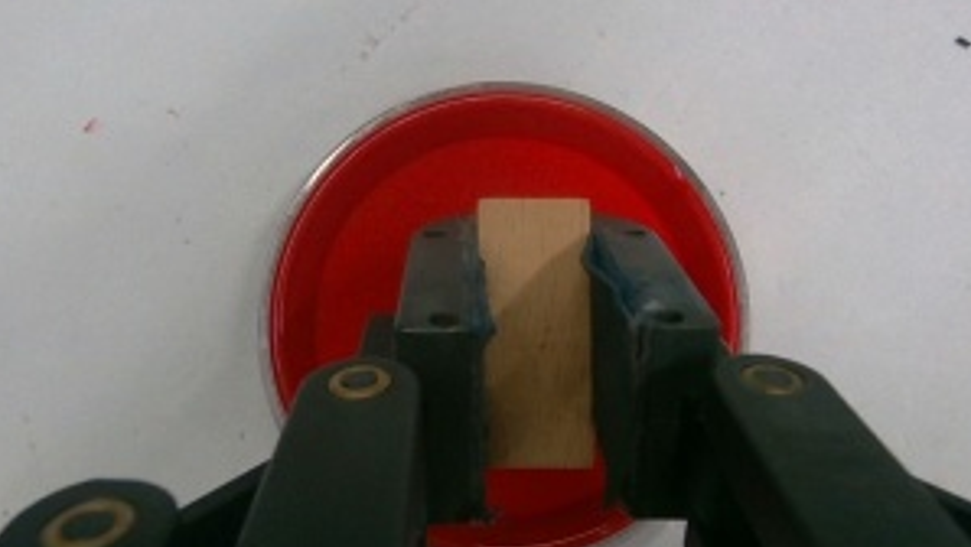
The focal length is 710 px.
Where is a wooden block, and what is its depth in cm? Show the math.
Pixel: (532, 232)
Opposite edges: (532, 199), (537, 466)
Apparent size = √((537 − 532)² + (466 − 199)²) = 267 px
True size ≈ 3.8 cm
Depth = focal length × true size / apparent size = 710 × 3.8 / 267 = 10.1 cm
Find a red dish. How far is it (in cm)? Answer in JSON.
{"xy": [483, 141], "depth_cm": 11.9}
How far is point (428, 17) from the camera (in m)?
0.132
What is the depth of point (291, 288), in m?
0.115
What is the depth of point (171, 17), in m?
0.133
